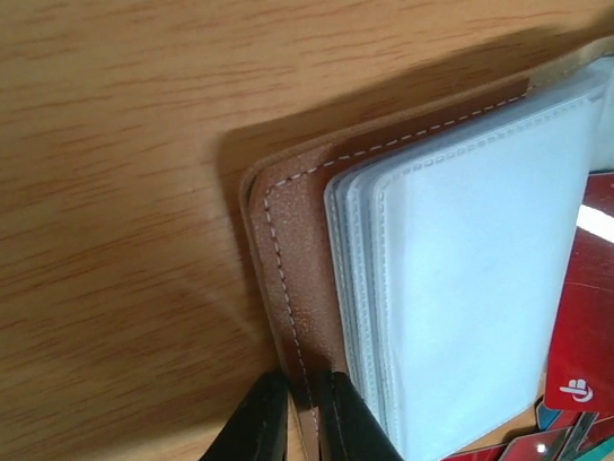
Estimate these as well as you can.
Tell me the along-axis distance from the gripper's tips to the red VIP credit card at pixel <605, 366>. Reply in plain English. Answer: Roughly 0.030 meters ahead of the tips.
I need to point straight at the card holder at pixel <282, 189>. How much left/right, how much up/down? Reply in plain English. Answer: 0.003 meters to the left and 0.049 meters up, then it's aligned.
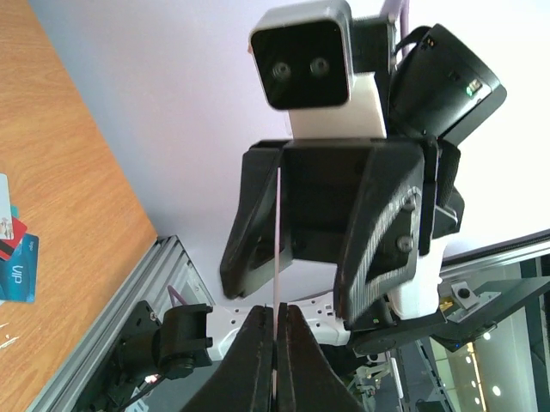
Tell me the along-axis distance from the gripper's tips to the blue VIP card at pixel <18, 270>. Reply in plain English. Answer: Roughly 0.241 meters ahead of the tips.
